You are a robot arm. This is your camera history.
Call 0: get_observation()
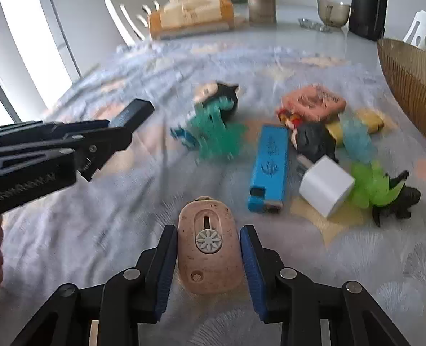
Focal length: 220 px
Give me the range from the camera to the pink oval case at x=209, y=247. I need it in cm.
10.9
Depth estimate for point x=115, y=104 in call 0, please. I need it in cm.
26.0
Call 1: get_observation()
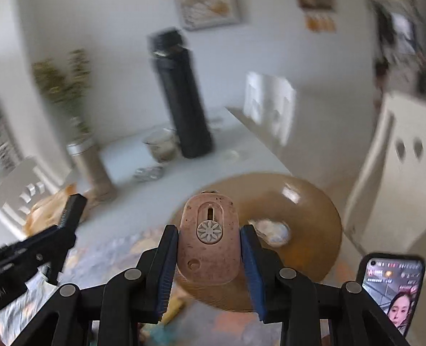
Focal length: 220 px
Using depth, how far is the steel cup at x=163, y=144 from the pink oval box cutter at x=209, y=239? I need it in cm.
57.3
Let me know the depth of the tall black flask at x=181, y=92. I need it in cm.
55.6
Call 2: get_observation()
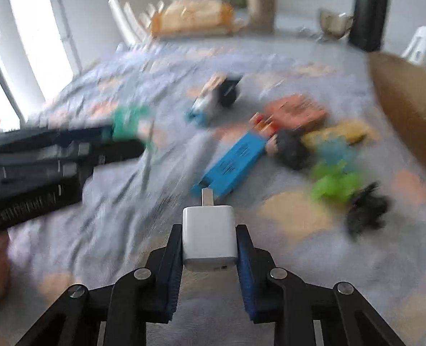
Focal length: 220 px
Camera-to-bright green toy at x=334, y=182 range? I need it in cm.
14.8
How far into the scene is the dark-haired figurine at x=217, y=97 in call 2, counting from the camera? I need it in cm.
21.6
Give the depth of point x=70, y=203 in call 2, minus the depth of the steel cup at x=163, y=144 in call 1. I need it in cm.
-57.4
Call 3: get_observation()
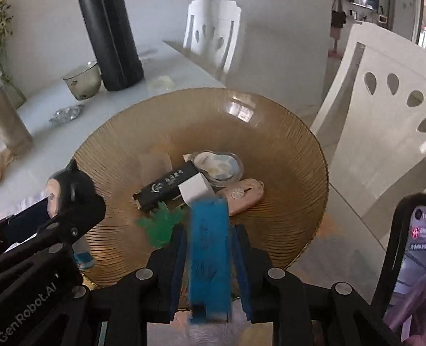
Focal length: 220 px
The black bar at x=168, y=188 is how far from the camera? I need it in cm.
23.6
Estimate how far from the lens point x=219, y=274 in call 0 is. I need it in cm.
10.2
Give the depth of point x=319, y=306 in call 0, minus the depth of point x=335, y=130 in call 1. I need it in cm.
-122.6
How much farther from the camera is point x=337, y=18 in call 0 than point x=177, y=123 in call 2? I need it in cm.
20.2
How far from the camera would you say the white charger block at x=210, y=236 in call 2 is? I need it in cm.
10.4
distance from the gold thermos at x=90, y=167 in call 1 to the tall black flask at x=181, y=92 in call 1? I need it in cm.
31.1
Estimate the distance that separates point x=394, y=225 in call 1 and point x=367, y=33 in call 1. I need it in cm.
128.5
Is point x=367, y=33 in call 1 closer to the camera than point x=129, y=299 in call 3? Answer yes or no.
no
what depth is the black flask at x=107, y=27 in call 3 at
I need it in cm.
36.0
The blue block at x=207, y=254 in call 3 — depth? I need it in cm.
11.1
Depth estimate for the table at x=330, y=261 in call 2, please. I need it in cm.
12.8
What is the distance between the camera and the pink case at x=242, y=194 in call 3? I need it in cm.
23.6
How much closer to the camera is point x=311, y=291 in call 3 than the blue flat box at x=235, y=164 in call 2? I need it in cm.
10.3
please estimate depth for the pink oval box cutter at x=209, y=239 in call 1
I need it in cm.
11.9
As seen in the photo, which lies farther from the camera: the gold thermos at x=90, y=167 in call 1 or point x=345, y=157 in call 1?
point x=345, y=157 in call 1
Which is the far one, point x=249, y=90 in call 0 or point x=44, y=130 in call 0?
point x=249, y=90 in call 0
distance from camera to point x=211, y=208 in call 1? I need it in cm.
13.3
